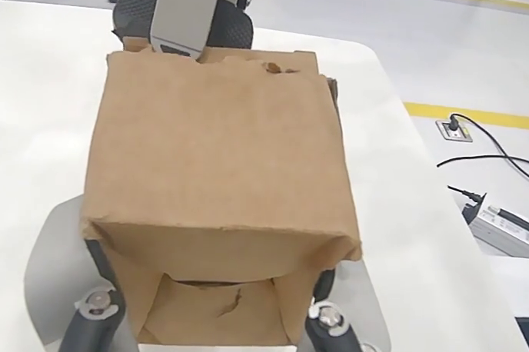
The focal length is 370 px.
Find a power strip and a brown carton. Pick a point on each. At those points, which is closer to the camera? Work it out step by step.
Power strip: at (501, 229), depth ~ 104.7 cm
Brown carton: at (217, 200), depth ~ 10.1 cm
Compare the depths: 10.1 < 104.7
Closer: brown carton
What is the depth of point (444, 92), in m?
1.720
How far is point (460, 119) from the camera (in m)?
1.581
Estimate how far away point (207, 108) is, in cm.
12.3
